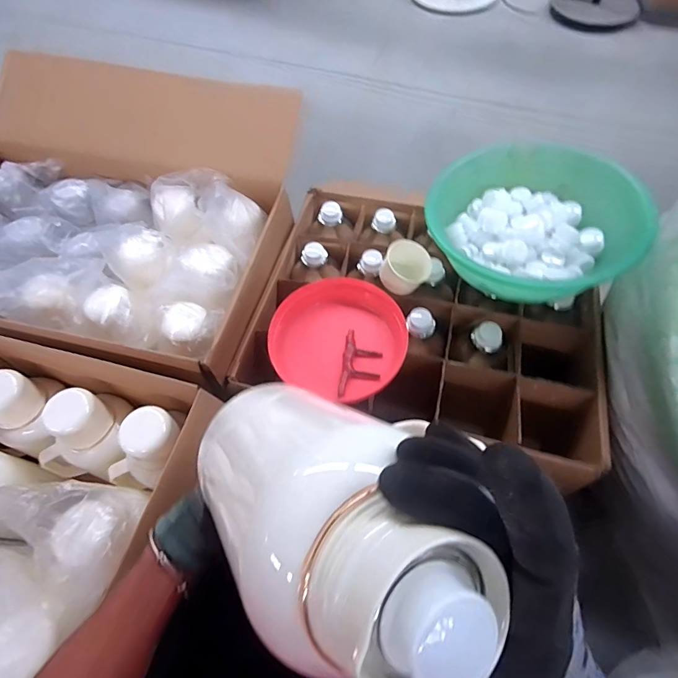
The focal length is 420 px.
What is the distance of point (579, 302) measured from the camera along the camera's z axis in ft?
2.513

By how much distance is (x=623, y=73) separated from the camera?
171.4 cm

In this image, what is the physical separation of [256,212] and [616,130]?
1471mm

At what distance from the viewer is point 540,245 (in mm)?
738

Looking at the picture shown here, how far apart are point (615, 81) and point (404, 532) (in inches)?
86.60

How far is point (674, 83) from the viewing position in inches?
64.20

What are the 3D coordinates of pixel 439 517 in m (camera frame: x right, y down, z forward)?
(0.042, 0.074, 0.173)

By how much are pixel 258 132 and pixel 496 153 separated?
28.20 inches

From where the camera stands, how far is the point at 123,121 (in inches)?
42.38

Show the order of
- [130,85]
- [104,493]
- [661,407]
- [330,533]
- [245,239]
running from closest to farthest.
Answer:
[330,533], [661,407], [104,493], [245,239], [130,85]

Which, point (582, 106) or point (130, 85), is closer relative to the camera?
point (130, 85)

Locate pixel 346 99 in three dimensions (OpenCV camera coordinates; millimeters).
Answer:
(29, -975, 1694)

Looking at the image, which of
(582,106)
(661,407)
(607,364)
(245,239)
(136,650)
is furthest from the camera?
(582,106)

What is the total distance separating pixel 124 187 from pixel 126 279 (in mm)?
283

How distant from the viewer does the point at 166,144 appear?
1.156 metres

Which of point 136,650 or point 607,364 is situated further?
point 607,364

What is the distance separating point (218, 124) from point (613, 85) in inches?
63.03

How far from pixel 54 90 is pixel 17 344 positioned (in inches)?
25.63

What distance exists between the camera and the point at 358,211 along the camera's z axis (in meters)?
0.928

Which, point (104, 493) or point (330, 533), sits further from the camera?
point (104, 493)

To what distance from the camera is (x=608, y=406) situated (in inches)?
25.43

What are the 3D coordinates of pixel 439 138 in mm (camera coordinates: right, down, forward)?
(384, -769, 1596)

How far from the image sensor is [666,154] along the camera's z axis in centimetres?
137.1
